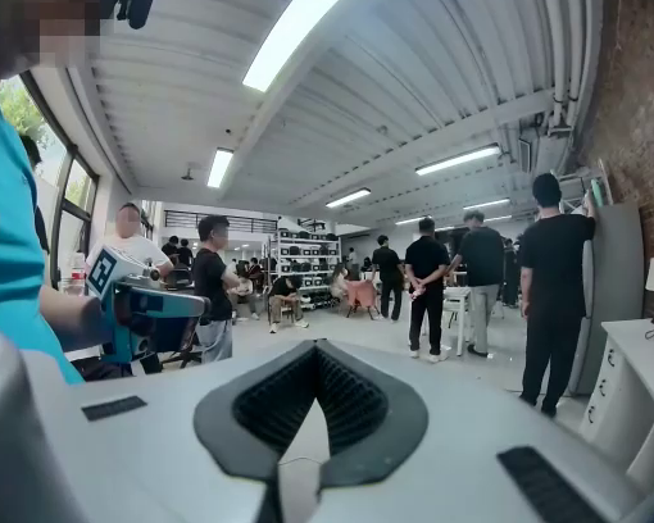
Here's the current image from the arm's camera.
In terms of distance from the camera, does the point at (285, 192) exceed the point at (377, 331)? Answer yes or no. Yes.
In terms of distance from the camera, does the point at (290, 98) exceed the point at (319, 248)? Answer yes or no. No.
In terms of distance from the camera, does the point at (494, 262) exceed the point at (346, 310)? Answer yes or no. No.
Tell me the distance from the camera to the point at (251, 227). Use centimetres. 554cm from the camera.
